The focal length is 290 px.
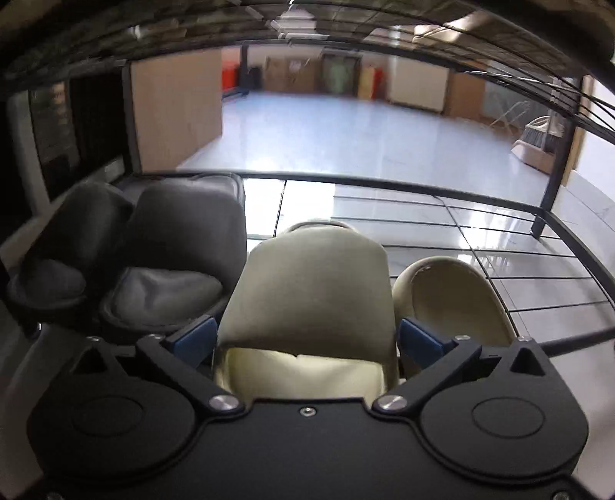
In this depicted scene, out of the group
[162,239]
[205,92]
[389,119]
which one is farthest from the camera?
[389,119]

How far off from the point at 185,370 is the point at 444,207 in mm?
571

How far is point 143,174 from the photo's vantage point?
1.310ft

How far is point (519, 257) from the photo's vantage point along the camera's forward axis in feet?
1.36

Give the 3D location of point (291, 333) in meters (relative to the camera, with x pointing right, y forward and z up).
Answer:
(-0.008, 0.107, -0.029)

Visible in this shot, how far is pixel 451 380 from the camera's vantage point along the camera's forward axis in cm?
6.7

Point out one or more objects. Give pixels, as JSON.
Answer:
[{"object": "coloured boxes", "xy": [226, 75]}]

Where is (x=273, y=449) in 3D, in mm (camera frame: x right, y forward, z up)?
(-7, 44, -35)

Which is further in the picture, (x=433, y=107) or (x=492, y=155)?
(x=433, y=107)

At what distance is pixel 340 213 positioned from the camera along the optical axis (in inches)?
18.35

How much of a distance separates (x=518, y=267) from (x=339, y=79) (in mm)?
2400

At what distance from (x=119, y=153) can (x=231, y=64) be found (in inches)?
80.84

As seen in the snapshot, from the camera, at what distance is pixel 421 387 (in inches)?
2.46

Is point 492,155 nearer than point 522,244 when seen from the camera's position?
No

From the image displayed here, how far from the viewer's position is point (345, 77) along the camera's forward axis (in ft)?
7.07

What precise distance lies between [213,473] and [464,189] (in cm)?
75.7

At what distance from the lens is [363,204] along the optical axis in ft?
1.64

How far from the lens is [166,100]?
18.31 inches
